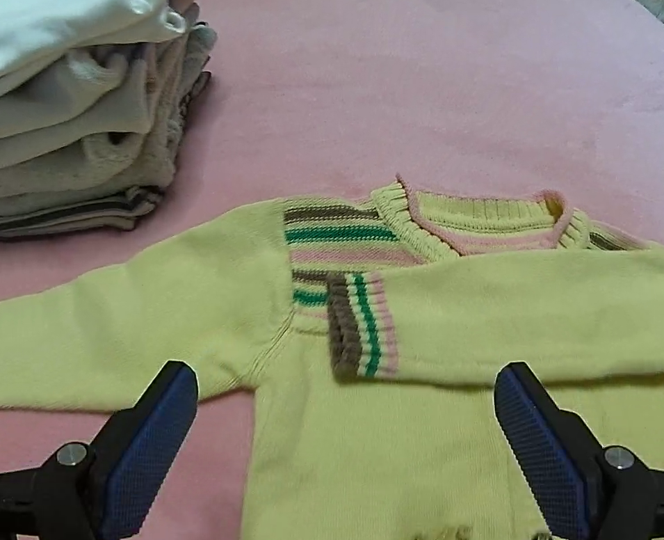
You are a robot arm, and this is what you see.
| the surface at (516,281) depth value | 25.6 centimetres |
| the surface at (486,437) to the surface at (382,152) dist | 23.6 centimetres |
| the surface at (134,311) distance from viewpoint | 26.3 centimetres |
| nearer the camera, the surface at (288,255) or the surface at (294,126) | the surface at (288,255) |
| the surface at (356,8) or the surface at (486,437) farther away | the surface at (356,8) |
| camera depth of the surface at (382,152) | 34.5 centimetres |
